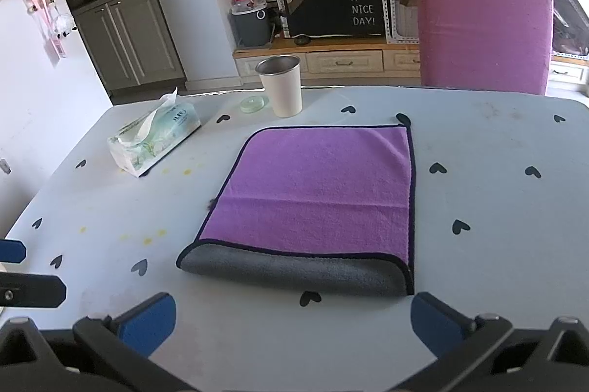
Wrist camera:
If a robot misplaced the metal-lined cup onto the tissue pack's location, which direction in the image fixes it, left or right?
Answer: right
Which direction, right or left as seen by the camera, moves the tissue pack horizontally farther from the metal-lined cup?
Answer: left
